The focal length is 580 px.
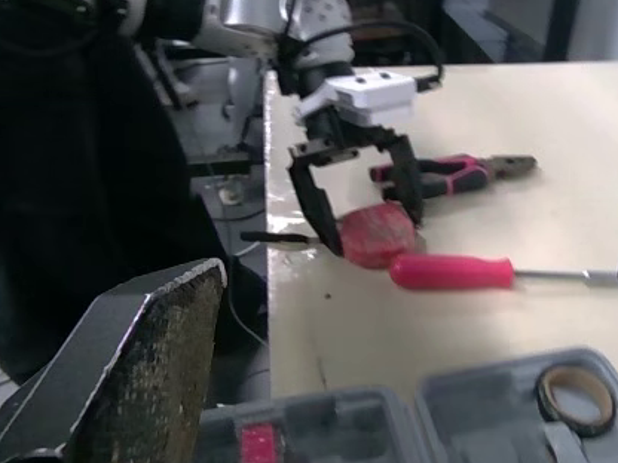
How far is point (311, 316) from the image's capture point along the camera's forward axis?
387 mm

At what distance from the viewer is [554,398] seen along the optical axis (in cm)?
31.0

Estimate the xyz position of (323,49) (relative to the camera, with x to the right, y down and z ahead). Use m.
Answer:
(0.011, -0.134, 0.432)

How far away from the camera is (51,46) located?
0.428 m

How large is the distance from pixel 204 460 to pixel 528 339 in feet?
0.690

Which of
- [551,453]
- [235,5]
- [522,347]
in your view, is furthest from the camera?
[235,5]

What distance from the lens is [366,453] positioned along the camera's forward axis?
0.289 metres

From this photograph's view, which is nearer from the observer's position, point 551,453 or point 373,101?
point 551,453

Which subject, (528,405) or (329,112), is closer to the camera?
(528,405)

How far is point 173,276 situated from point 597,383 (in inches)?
11.80

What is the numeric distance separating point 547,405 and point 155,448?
283mm

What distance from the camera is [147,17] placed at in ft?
1.361

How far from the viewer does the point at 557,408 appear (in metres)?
0.301

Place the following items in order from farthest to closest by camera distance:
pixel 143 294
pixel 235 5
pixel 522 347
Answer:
1. pixel 235 5
2. pixel 522 347
3. pixel 143 294

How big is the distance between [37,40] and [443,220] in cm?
32.4

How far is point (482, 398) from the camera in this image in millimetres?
314

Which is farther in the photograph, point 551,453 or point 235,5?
point 235,5

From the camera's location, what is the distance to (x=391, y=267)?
408mm

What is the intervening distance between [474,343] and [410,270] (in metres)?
0.068

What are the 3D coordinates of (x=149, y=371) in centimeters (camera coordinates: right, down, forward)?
(-1.9, 1.7, 7.2)

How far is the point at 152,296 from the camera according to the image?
0.075m

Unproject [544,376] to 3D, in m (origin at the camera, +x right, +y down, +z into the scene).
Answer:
(0.133, 0.082, 0.315)

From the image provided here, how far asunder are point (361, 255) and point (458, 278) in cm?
7.1
